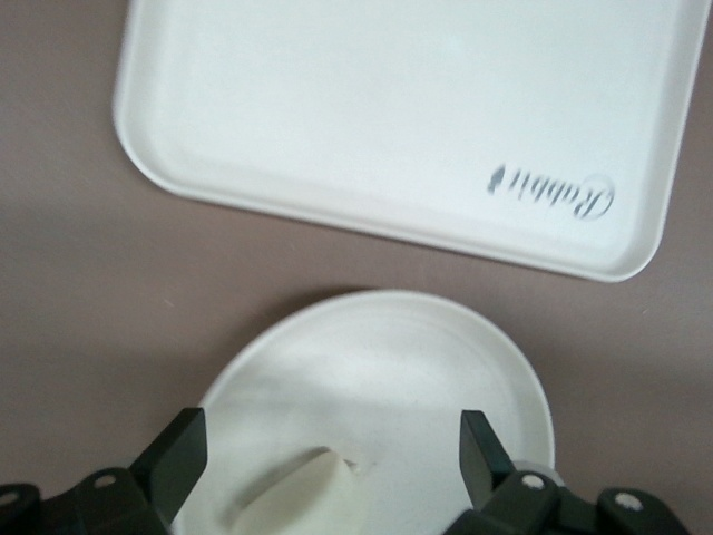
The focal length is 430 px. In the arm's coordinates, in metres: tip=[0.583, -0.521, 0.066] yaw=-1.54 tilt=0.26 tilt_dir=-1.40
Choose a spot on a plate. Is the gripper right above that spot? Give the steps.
Plate: pixel (379, 368)
Spot straight below the gripper: (307, 380)
Error right in the image ~ 0.041 m
Error up in the image ~ 0.004 m
Image right, in the arm's axes = (cos(yaw), sin(yaw)) = (cos(-1.54), sin(-1.54)) = (0.031, -1.000)
Image up, in the arm's axes = (-sin(yaw), cos(yaw)) = (1.000, 0.031)
Move = error right * image right + error up * image up = 0.041 * (0.031, -1.000) + 0.004 * (1.000, 0.031) = (0.005, -0.041) m
New position = tip + move = (0.583, -0.521) + (0.005, -0.041) = (0.588, -0.562) m
Distance to move = sqrt(0.005**2 + (-0.041)**2) = 0.041 m
Lined up (within 0.02 m)? 0.041 >= 0.02, so no
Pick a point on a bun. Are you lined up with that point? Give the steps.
Bun: pixel (306, 502)
Spot straight below the gripper: (307, 380)
Error right in the image ~ -0.003 m
Error up in the image ~ -0.060 m
Image right, in the arm's axes = (cos(yaw), sin(yaw)) = (cos(-1.54), sin(-1.54)) = (0.031, -1.000)
Image up, in the arm's axes = (-sin(yaw), cos(yaw)) = (1.000, 0.031)
Move = error right * image right + error up * image up = -0.003 * (0.031, -1.000) + (-0.060) * (1.000, 0.031) = (-0.060, 0.001) m
New position = tip + move = (0.583, -0.521) + (-0.060, 0.001) = (0.523, -0.520) m
Distance to move = sqrt((-0.060)**2 + 0.001**2) = 0.060 m
Lined up (within 0.02 m)? 0.060 >= 0.02, so no
